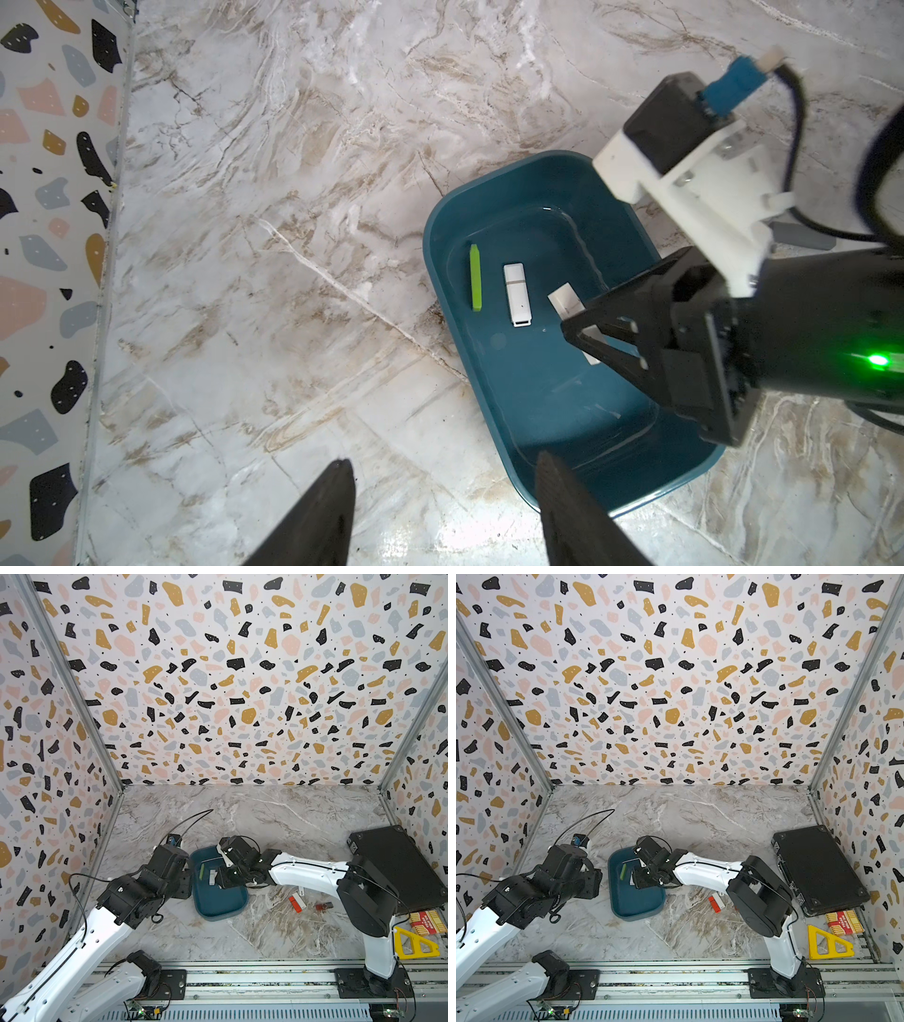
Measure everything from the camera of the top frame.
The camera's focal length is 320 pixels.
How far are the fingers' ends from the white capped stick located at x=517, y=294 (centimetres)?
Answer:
21.1 cm
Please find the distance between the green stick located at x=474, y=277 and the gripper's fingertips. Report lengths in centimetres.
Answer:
20.4 cm
